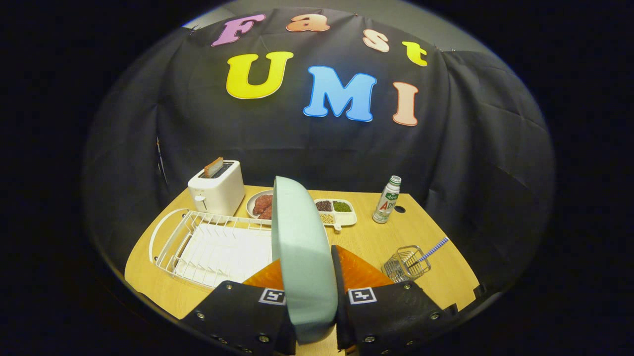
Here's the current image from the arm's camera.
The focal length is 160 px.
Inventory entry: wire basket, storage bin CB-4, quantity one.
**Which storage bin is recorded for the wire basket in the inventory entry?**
The wire basket is recorded in storage bin CB-4.

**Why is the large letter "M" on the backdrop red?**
It is not red; the "M" is blue.

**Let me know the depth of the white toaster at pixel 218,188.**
387 mm or so.

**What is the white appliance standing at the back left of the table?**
It is a toaster with a slice of bread in it.

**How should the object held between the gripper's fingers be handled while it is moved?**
Grip it firmly and avoid knocking it.

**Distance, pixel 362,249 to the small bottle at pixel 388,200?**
200 mm or so.

